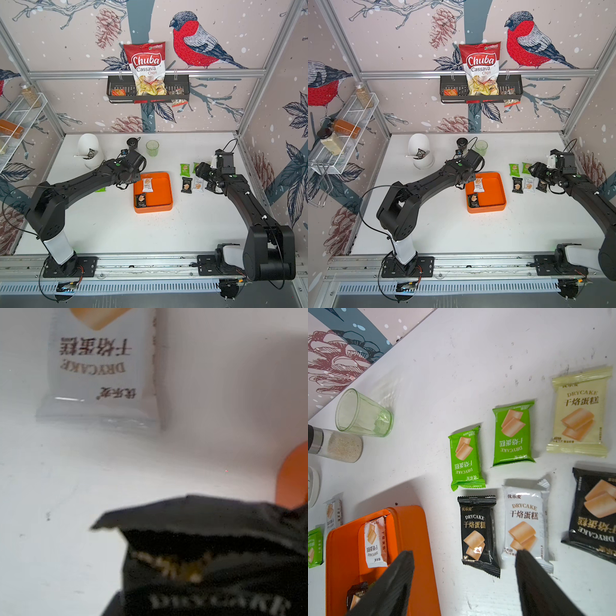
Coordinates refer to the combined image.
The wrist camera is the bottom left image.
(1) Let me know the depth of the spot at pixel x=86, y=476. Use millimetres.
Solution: approx. 197 mm
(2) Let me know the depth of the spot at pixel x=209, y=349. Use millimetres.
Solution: approx. 183 mm
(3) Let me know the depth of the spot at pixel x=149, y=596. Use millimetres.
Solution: approx. 78 mm
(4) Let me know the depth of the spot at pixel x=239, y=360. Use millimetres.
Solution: approx. 182 mm
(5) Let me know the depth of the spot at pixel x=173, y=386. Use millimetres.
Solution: approx. 187 mm
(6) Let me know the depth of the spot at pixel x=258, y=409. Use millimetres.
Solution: approx. 183 mm
